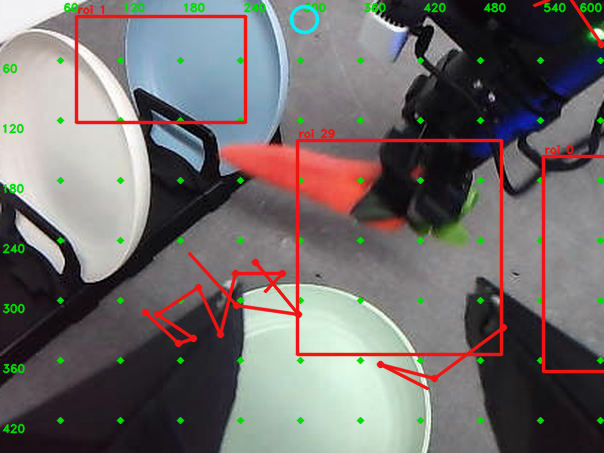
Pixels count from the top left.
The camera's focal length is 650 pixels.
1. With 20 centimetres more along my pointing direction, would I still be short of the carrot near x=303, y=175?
Yes
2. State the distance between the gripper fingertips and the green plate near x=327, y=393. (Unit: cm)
36.7 centimetres
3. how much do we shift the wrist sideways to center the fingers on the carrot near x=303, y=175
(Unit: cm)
4.0 centimetres left
